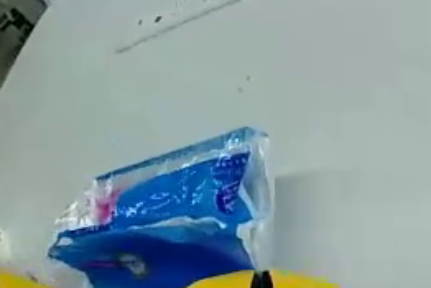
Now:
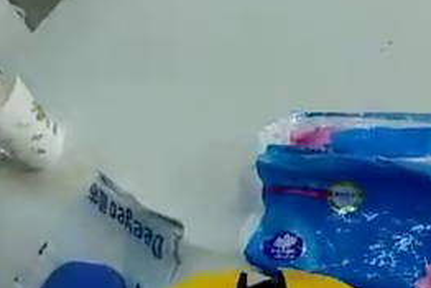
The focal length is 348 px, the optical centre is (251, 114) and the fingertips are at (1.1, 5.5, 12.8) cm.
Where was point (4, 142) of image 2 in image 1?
out of view
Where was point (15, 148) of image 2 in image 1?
out of view
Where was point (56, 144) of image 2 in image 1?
[4, 247]
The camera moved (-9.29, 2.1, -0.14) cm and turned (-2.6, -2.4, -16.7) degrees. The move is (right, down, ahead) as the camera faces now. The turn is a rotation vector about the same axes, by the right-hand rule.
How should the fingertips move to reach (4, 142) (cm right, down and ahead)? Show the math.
Match in image 1: out of view, so can't triangulate
Depth ≈ 25.6 cm
Right of the camera ≈ -22.3 cm
Down from the camera ≈ 2.5 cm
Offset = (right, down, depth) − fingertips = (-22.3, 2.5, 25.6) − (1.1, 5.5, 12.8) = (-23.4, -3.0, 12.8) cm
Between the fingers? no
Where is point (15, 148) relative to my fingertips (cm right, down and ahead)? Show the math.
Match in image 1: out of view, so can't triangulate
Depth ≈ 26.7 cm
Right of the camera ≈ -21.8 cm
Down from the camera ≈ 3.2 cm
Offset = (right, down, depth) − fingertips = (-21.8, 3.2, 26.7) − (1.1, 5.5, 12.8) = (-22.9, -2.3, 13.9) cm
Between the fingers? no
